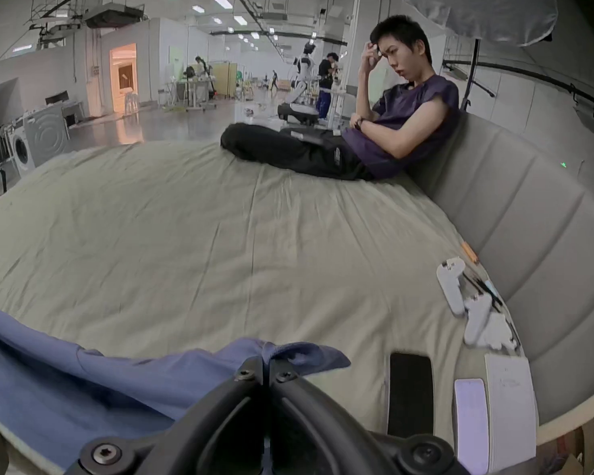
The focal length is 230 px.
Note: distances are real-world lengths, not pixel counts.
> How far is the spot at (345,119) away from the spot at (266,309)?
525.8 cm
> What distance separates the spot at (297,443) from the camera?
5.7 cm
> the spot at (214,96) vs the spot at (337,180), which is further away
the spot at (214,96)
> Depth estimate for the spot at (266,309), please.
31.0 cm
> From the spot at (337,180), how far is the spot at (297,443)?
72.1 cm
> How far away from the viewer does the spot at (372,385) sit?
24.1 cm
